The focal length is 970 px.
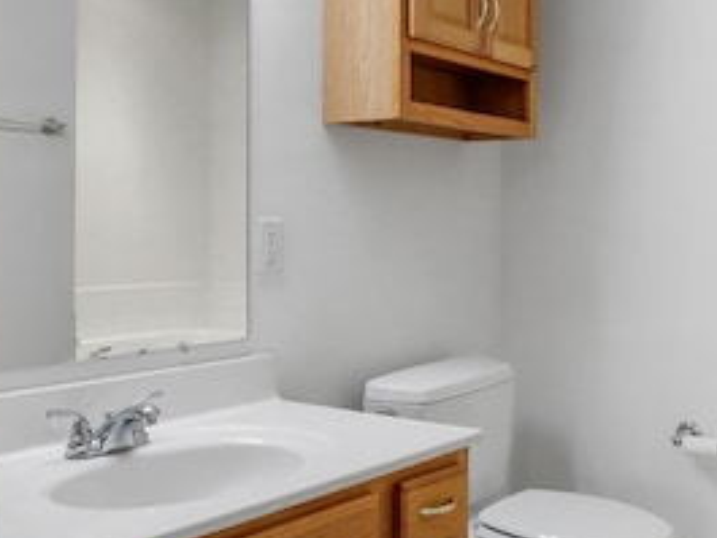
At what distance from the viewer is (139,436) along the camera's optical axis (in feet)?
5.75

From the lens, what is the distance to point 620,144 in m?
2.65

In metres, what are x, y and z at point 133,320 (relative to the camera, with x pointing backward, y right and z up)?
(-1.94, -0.41, -0.10)

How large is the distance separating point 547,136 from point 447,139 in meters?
0.34

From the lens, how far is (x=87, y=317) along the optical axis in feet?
6.11

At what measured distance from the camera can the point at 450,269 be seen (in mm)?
2704

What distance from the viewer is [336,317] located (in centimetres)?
234

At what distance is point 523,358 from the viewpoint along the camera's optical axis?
287cm

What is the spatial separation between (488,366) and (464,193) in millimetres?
536

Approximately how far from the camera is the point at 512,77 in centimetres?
253

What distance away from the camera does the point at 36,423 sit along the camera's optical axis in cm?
176

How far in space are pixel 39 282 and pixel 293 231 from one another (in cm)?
60

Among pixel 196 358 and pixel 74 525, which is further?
pixel 196 358

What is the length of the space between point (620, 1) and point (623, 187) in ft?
1.71

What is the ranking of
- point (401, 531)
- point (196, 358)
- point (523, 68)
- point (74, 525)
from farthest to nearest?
point (523, 68)
point (196, 358)
point (401, 531)
point (74, 525)

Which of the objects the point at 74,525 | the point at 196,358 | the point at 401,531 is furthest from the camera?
the point at 196,358

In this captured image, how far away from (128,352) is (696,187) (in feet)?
4.92

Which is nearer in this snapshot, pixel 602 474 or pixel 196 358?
pixel 196 358

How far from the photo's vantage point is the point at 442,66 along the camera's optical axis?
2493 millimetres

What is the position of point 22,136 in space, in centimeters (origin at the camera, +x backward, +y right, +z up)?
(-176, -55, 23)

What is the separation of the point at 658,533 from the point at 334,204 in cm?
106

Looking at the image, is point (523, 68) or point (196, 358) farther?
point (523, 68)

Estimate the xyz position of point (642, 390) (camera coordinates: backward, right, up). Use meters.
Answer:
(-2.63, 0.79, -0.34)
